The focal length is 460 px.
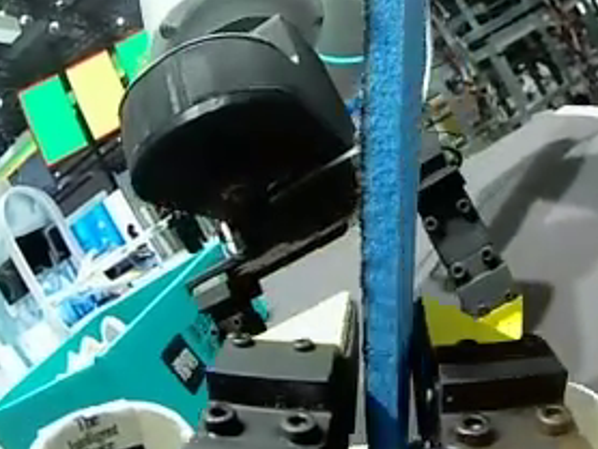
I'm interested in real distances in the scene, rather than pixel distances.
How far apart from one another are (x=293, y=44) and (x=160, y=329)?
390 mm

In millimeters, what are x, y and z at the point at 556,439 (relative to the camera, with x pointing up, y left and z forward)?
(-39, -40, 63)

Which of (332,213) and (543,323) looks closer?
(332,213)

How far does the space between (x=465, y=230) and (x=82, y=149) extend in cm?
727.7

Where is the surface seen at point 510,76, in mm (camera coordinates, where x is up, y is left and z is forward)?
(736, -1060, 2029)

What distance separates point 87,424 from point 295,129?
0.426 ft

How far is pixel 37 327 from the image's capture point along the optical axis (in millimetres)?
4616

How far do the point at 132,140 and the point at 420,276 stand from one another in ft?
1.402

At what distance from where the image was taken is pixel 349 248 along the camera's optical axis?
2.676 ft

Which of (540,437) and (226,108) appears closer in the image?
(540,437)

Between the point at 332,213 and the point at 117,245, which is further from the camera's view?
the point at 117,245

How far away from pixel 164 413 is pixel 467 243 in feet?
0.423

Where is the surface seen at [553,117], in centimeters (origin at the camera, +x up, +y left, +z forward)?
(19.7, -48.7, 75.9)

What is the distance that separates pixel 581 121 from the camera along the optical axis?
24.26 inches

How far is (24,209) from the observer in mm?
5089

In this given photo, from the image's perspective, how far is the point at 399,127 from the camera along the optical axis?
76 millimetres

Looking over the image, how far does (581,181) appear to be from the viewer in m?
0.445

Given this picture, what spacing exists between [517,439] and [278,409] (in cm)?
4.3

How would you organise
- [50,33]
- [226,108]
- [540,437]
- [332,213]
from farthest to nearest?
[50,33] > [332,213] > [226,108] > [540,437]

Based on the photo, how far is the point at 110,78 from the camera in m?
6.406

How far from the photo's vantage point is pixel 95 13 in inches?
236.13

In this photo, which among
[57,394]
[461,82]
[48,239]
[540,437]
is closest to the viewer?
[540,437]

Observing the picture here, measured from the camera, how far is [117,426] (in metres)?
0.145
